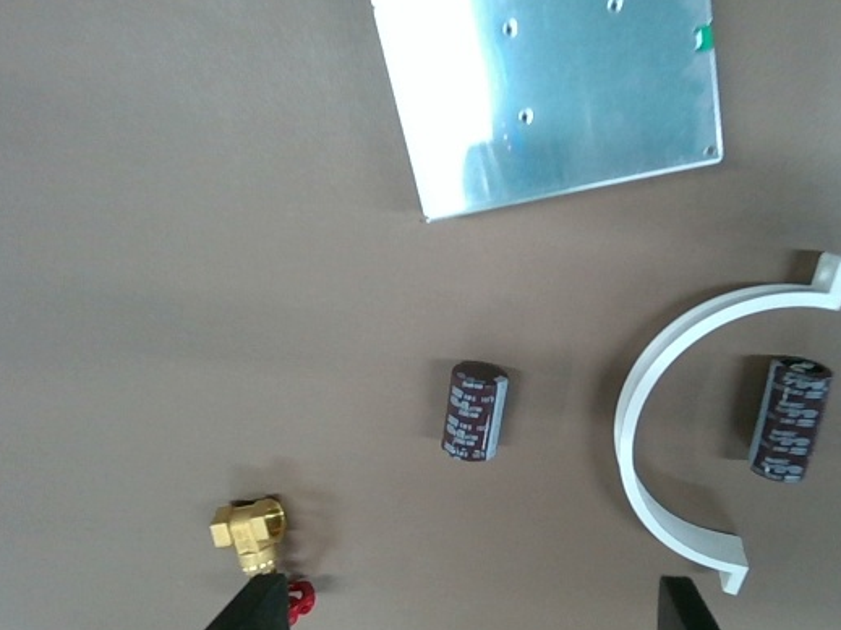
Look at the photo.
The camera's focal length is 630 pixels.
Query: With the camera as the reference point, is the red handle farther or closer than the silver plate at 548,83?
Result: farther
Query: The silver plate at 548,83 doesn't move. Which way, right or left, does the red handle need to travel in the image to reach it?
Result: right
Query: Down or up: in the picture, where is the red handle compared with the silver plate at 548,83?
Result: down
